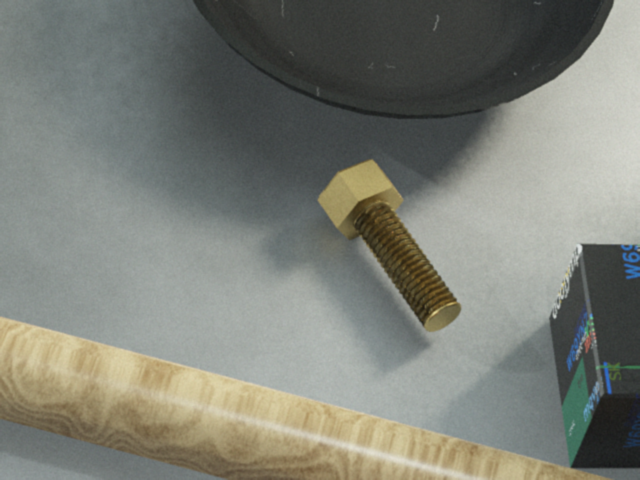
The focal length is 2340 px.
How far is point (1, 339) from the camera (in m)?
0.58
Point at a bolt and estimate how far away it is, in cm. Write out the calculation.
Position in the image: (389, 240)
Edges: (339, 171), (448, 323)
Span in the image = √((448 - 339)² + (323 - 171)²) = 187 px
Real span ≈ 5.1 cm
Distance from the camera = focal length · real span / span in the image = 2340 · 5.1 / 187 = 63.8 cm
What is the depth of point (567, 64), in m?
0.65
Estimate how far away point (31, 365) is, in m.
0.58
